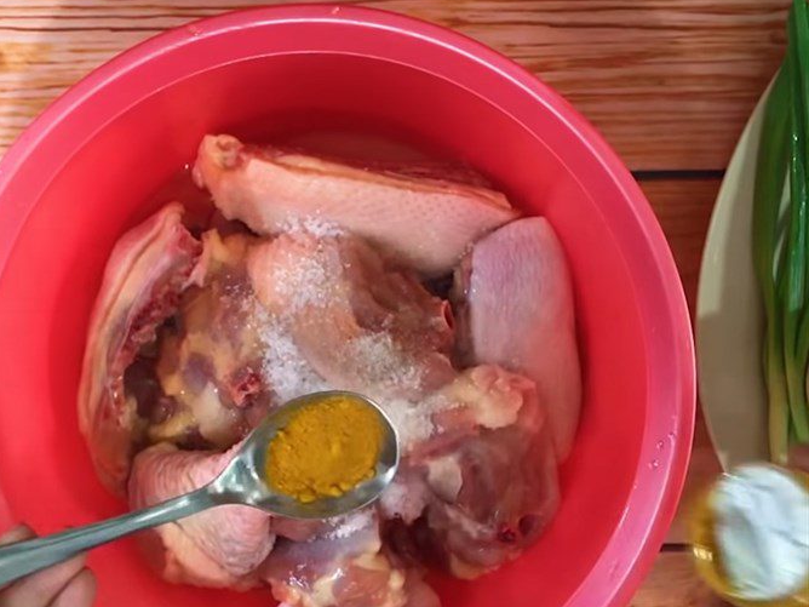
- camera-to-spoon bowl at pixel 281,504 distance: 51.9cm.
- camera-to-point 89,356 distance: 55.4cm.
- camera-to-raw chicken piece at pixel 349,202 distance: 54.6cm.
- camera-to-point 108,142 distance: 52.4cm.
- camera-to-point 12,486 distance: 52.1cm.
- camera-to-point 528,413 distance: 54.1cm.
